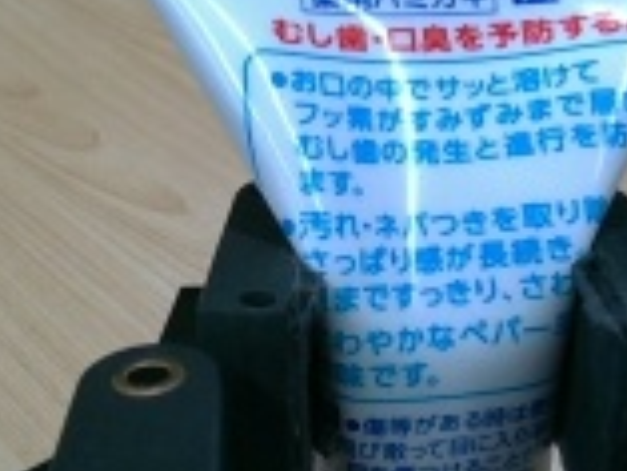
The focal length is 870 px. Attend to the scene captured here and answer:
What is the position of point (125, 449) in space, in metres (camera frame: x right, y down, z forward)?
(-0.013, 0.015, 0.064)

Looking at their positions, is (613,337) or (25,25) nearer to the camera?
(613,337)

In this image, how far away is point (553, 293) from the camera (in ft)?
0.28

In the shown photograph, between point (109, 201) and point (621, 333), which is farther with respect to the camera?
point (109, 201)

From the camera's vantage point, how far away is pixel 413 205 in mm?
84

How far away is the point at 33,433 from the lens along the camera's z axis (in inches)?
10.35

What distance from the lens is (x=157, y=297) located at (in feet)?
0.95

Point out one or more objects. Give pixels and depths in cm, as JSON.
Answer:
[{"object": "toothpaste tube", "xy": [437, 109], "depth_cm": 8.4}]

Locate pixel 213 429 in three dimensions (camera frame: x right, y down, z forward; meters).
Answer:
(-0.007, 0.015, 0.066)

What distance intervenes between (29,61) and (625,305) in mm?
333

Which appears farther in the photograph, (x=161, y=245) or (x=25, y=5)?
(x=25, y=5)

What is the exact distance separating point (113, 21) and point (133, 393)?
333 mm

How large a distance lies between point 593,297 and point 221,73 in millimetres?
42

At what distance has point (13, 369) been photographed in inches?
10.89

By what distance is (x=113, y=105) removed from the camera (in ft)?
1.13

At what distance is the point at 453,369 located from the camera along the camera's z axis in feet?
0.28

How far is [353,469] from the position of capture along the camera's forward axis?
8.8 cm
